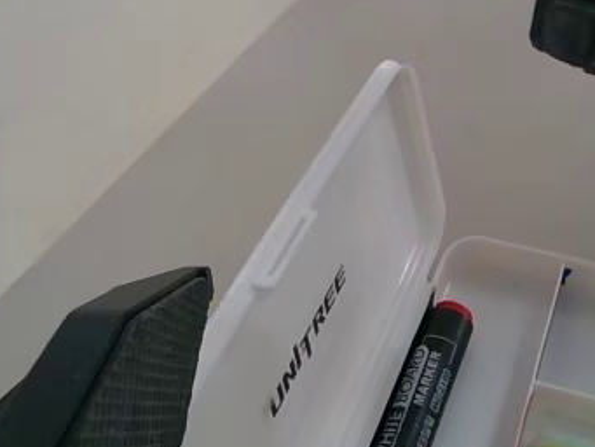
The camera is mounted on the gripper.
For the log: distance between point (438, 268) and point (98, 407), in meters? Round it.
Roughly 0.20 meters.
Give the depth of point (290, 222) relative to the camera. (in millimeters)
Around 164 millimeters.
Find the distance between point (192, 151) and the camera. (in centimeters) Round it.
About 33 centimeters.
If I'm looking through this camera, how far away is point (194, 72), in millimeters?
Close to 361 millimeters.
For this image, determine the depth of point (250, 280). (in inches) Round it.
Maybe 6 inches.
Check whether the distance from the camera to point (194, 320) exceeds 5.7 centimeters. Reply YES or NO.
YES.
